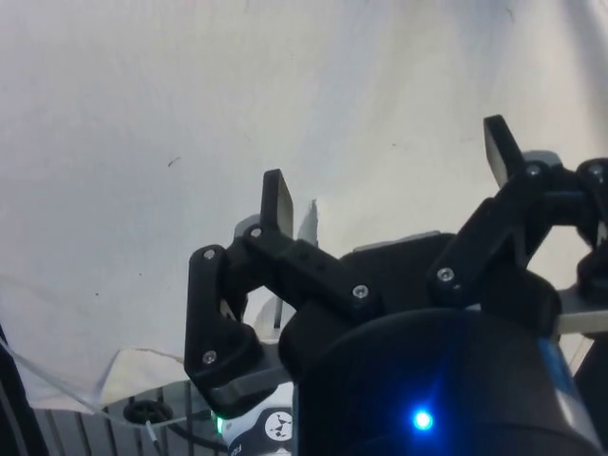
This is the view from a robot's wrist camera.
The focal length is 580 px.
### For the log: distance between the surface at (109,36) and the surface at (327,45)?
18.7 centimetres

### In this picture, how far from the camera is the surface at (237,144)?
57.6 centimetres

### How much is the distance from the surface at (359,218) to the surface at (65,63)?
33.2 centimetres

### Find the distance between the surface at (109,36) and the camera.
49.7 centimetres

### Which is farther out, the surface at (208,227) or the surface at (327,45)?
The surface at (208,227)

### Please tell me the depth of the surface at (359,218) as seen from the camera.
64.9 centimetres

